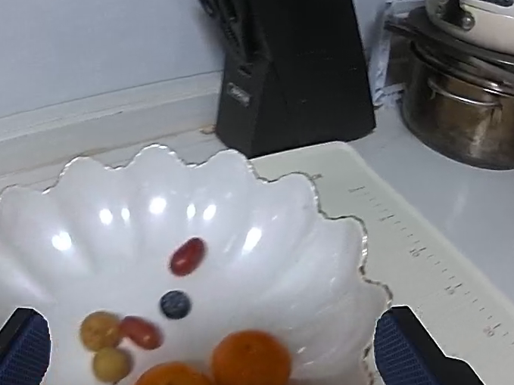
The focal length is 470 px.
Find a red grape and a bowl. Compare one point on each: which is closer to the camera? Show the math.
Red grape: pixel (141, 330), depth ~ 28.8 cm
Bowl: pixel (54, 223), depth ~ 35.2 cm
Depths: 28.8 < 35.2
Closer: red grape
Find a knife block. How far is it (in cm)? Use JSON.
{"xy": [292, 41], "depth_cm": 41.3}
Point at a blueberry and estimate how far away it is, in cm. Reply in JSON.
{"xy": [176, 304], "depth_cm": 31.0}
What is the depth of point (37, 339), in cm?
10.4
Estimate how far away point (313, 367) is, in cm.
26.0
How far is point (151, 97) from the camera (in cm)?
51.8
